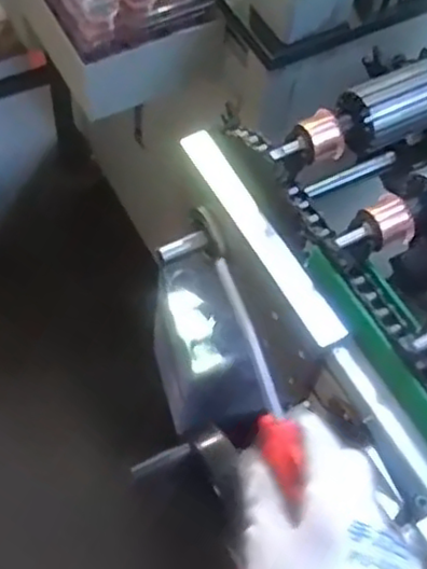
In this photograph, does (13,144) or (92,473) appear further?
(13,144)

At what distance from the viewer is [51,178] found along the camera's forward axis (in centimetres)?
163.3

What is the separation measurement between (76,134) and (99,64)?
0.886 metres

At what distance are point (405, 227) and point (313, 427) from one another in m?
0.210

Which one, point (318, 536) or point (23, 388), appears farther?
point (23, 388)

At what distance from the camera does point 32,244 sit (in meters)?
1.580

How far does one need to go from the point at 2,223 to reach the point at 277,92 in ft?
3.173

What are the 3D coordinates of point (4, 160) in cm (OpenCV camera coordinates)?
(-48.1, -28.5, 165.8)

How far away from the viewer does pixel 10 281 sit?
1.549 m

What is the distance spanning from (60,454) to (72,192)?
581 millimetres

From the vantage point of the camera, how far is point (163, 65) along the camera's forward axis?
84.1 centimetres

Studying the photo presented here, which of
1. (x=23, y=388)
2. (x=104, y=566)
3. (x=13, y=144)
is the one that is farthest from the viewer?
(x=13, y=144)

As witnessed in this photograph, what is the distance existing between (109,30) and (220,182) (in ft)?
0.853

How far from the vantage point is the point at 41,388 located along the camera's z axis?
4.704ft

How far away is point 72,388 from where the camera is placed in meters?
1.427

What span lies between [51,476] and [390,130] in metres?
1.026

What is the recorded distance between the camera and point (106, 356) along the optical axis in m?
1.439

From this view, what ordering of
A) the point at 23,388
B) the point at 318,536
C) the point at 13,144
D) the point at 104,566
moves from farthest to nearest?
the point at 13,144
the point at 23,388
the point at 104,566
the point at 318,536

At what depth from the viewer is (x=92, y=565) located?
51.38 inches

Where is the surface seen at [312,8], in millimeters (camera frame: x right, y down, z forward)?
(96, -270, 736)

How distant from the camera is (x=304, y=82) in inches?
32.11

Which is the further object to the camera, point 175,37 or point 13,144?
point 13,144

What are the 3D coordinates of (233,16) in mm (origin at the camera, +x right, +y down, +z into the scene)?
(20, -286, 797)
